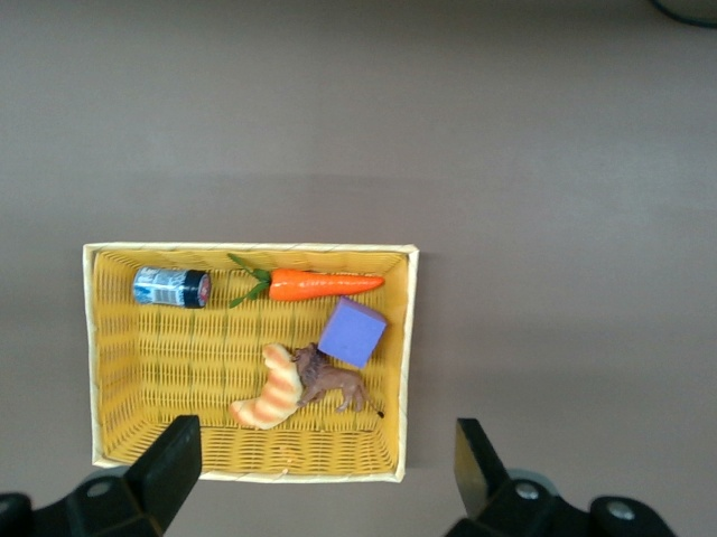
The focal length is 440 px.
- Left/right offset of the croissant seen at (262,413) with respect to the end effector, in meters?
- 0.111 m left
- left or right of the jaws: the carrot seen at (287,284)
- left
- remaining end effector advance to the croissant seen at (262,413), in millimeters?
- 371 mm
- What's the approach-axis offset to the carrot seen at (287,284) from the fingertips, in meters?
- 0.370 m
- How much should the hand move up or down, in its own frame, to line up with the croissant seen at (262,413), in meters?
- 0.167 m down
